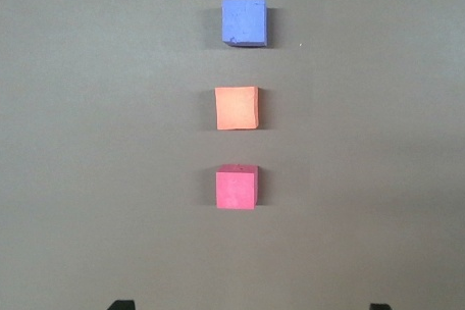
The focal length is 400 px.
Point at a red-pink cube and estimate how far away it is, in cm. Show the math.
Location: (237, 179)
Endpoints: (237, 164), (237, 208)
Size in the image = 208 - 164 = 44 px
Actual size ~ 7.2 cm
Depth = focal length * actual size / size in the image = 400 * 7.2 / 44 = 65.5 cm
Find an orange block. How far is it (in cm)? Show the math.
Location: (237, 103)
Endpoints: (216, 108), (257, 108)
Size in the image = 257 - 216 = 41 px
Actual size ~ 6.0 cm
Depth = focal length * actual size / size in the image = 400 * 6.0 / 41 = 58.5 cm
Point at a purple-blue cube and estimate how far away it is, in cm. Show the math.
Location: (244, 14)
Endpoints: (222, 22), (266, 22)
Size in the image = 266 - 222 = 44 px
Actual size ~ 6.3 cm
Depth = focal length * actual size / size in the image = 400 * 6.3 / 44 = 57.3 cm
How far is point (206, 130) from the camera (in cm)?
65.9
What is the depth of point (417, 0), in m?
0.605
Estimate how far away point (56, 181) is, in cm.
68.6
